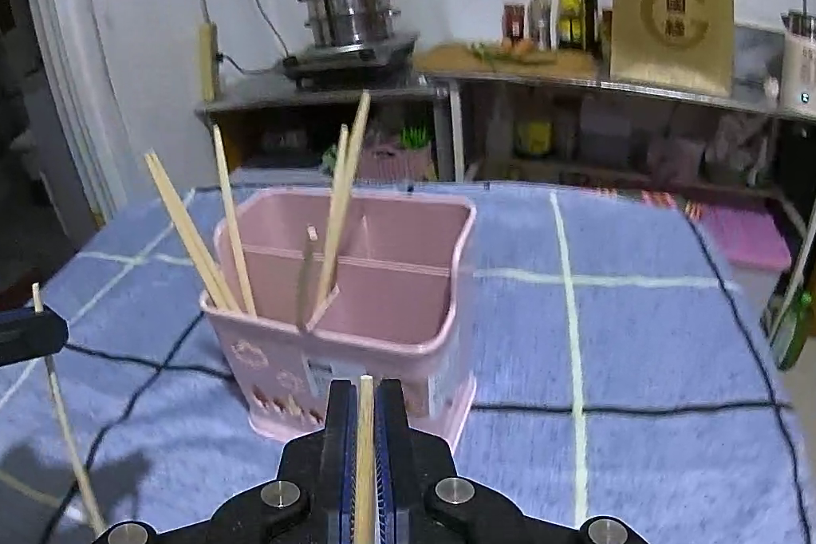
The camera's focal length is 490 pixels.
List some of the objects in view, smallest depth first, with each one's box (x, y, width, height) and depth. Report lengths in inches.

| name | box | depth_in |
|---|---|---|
| pink plastic basket | [200, 188, 276, 262] | 10.7 |
| pink plastic basket | [357, 144, 78, 39] | 49.9 |

